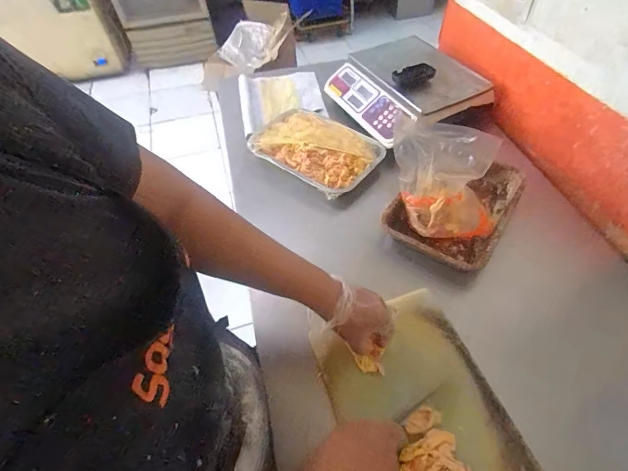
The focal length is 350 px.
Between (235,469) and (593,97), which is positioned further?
(593,97)

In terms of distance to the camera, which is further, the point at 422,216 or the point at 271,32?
the point at 271,32

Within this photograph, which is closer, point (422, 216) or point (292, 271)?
point (292, 271)

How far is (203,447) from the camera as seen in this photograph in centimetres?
27.2

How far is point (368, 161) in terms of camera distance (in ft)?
2.63

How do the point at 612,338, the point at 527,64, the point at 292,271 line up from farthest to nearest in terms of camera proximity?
the point at 527,64, the point at 612,338, the point at 292,271

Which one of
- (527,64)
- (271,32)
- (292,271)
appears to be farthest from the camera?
(271,32)

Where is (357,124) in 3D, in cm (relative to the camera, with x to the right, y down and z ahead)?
(11.4, -28.5, 89.5)

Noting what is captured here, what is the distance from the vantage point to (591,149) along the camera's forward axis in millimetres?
694

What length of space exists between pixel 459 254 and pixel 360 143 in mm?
356

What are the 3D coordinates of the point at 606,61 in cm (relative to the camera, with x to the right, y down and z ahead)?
(56.0, -33.3, 63.0)

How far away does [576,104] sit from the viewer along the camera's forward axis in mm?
699

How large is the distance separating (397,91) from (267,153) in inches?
13.77

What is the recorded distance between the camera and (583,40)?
664 mm

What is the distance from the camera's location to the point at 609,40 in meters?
0.61

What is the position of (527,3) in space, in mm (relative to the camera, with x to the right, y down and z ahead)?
(473, -513, 741)

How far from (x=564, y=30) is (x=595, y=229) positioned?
1.406 ft

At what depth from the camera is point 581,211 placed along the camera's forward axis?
73.2cm

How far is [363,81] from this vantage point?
0.93 metres

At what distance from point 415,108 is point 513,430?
0.65m

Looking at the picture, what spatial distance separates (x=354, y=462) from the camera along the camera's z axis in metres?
0.41

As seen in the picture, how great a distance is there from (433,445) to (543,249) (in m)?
0.54

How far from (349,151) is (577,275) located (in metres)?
0.57
